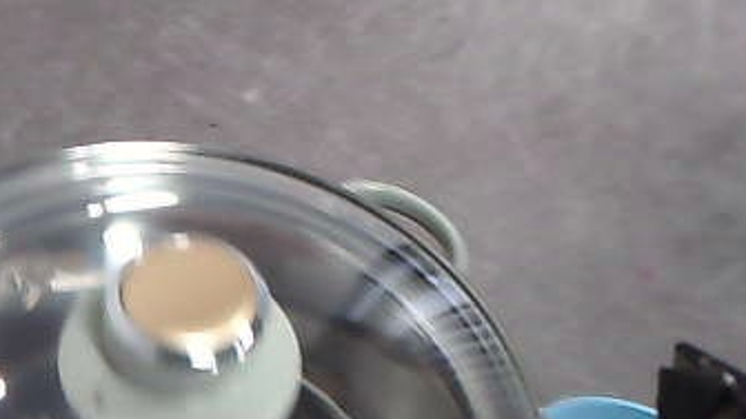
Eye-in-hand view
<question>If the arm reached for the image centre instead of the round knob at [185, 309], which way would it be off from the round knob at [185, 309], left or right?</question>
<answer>Right.</answer>
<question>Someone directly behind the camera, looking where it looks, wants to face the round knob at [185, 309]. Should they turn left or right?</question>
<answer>Left.</answer>
